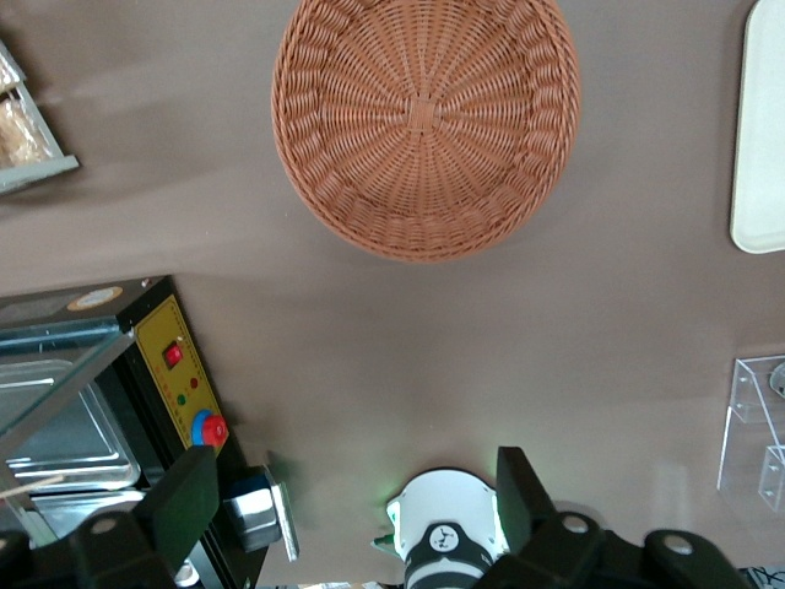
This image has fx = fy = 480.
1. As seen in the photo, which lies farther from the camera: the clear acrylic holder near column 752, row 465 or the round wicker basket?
The clear acrylic holder is farther.
